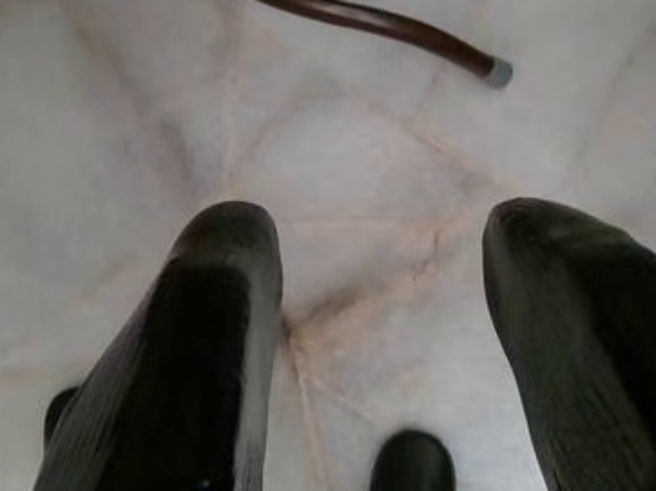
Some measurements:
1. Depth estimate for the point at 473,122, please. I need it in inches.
Approx. 27.2 inches.
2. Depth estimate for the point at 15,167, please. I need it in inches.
Approx. 28.8 inches.
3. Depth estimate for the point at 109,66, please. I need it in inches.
Approx. 29.1 inches.
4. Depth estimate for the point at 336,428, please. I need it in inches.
Approx. 25.8 inches.
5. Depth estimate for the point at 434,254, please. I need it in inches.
Approx. 26.6 inches.
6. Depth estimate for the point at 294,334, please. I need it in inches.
Approx. 26.6 inches.
